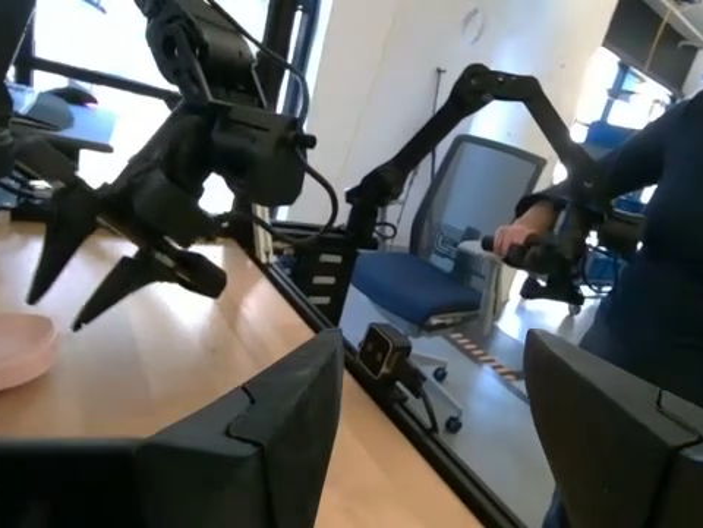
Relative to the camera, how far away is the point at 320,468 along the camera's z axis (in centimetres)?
8.3

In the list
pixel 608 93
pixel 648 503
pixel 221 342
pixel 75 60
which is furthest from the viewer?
pixel 608 93

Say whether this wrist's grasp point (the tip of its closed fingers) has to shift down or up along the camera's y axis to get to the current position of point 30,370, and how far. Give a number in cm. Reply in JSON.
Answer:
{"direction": "down", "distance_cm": 5.8}

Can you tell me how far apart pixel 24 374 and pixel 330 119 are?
2.799m

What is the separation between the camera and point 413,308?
1702 mm

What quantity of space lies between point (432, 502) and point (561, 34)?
3575mm

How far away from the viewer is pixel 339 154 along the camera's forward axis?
3108 millimetres

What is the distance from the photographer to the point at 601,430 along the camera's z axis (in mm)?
68

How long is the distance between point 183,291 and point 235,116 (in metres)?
0.266

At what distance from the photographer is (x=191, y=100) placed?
0.407m

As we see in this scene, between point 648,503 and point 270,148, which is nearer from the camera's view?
point 648,503

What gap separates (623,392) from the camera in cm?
6.8

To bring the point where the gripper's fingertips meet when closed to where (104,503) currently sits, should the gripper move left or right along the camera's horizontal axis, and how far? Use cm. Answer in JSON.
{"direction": "left", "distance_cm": 3.9}

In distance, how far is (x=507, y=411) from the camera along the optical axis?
223.2 cm

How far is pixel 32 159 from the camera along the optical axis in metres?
0.350

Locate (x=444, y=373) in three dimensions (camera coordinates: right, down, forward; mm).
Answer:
(467, 545, 2332)

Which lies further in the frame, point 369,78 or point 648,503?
point 369,78

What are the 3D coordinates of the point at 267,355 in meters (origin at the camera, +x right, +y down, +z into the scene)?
(-0.084, 0.093, 0.492)

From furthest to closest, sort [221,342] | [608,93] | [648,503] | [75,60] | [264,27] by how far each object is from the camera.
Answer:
[608,93] → [75,60] → [264,27] → [221,342] → [648,503]

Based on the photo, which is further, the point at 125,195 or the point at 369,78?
the point at 369,78

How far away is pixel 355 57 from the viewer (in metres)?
2.903

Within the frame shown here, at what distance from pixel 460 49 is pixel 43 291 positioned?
3.234m

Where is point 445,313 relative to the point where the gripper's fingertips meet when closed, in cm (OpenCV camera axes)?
(33.6, 16.4, 164.8)

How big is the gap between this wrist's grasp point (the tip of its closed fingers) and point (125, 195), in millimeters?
351

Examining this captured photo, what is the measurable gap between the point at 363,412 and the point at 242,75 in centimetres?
32.6

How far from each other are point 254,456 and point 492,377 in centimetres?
266.8

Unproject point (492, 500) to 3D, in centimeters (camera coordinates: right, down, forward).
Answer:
(10.8, 18.0, 35.0)
